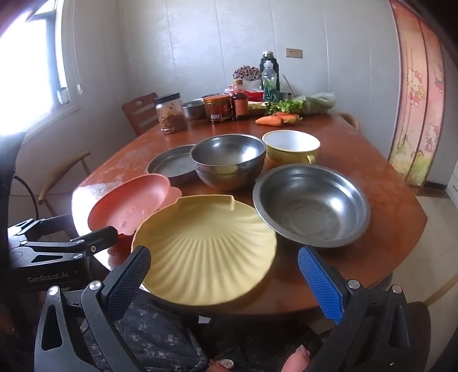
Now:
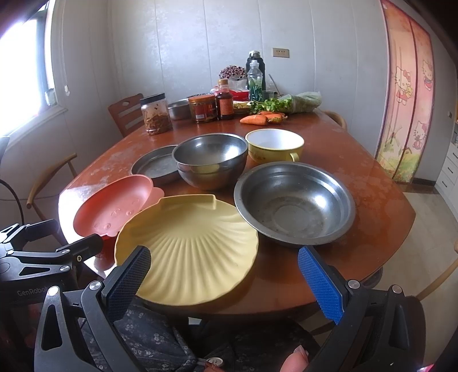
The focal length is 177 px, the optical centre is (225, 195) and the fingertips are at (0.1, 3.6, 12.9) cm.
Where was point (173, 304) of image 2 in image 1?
[190, 304]
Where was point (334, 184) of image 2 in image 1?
[350, 187]
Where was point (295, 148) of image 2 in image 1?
[312, 150]
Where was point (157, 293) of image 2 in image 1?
[174, 292]
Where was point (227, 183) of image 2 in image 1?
[246, 184]
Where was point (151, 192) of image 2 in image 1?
[168, 192]
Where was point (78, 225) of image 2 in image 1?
[92, 223]
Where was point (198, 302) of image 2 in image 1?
[216, 302]
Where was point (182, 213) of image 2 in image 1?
[200, 213]
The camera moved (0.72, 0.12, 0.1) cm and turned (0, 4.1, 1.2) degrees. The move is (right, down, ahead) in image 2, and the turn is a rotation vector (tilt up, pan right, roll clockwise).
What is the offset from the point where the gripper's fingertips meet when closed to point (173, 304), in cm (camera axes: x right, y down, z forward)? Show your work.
Same point in image 1: (190, 304)
Lens distortion: too large to triangulate
Depth by eye ≈ 11.9 cm
Right of the camera ≈ -4.3 cm
Down from the camera ≈ 8.8 cm
Offset = (right, down, depth) − fingertips = (-4.3, 8.8, 11.9) − (0.1, 3.6, 12.9) = (-4.4, 5.2, -1.0) cm
Would the fingertips close on that exact spot? no
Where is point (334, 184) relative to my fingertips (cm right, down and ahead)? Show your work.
Same point in image 1: (350, 187)
Lens distortion: too large to triangulate
Depth by eye ≈ 20.4 cm
Right of the camera ≈ 14.5 cm
Down from the camera ≈ -1.5 cm
Offset = (right, down, depth) − fingertips = (14.5, -1.5, 20.4) − (0.1, 3.6, 12.9) = (14.4, -5.1, 7.5) cm
Would the fingertips close on that exact spot? no
